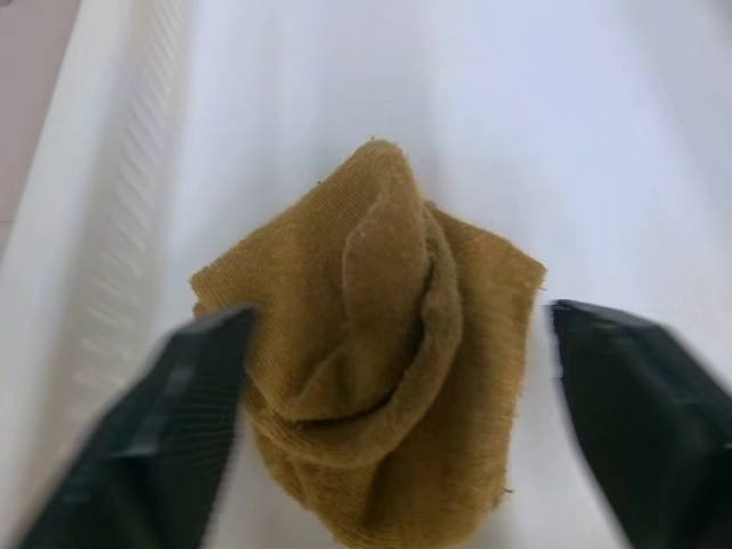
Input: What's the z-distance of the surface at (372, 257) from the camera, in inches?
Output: 3.6in.
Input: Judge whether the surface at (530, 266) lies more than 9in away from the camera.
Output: No.
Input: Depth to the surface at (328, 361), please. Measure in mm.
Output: 94mm.
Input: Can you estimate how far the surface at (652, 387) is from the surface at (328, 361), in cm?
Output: 5.7cm.
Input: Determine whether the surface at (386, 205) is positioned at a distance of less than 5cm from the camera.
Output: No.
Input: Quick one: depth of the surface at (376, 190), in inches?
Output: 4.1in.
